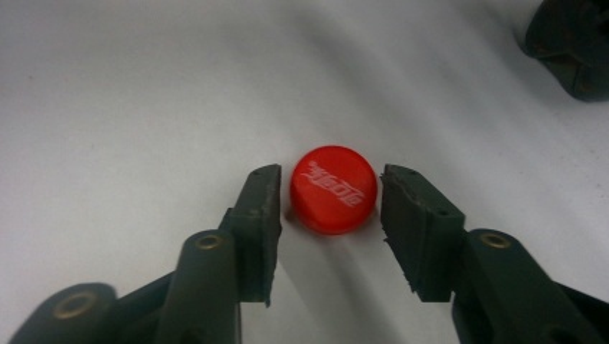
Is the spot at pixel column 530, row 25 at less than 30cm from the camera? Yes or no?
yes
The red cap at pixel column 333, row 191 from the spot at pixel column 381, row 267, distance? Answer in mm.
about 37mm
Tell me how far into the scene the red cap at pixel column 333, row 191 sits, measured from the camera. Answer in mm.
about 90mm
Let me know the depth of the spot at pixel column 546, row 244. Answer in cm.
about 10.7cm
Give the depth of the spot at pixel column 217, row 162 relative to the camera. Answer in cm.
about 11.7cm
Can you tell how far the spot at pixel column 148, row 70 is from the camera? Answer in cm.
about 12.8cm
